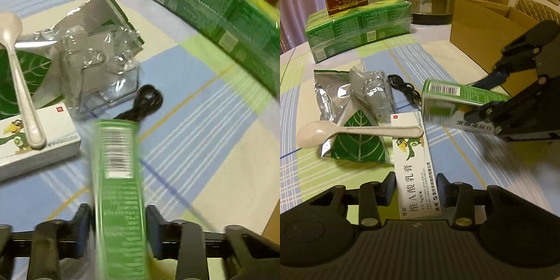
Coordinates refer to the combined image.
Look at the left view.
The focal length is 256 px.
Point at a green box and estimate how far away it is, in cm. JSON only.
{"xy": [118, 187], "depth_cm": 13.6}
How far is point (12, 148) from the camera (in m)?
0.176
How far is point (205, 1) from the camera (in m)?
0.299
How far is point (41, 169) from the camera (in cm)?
20.0
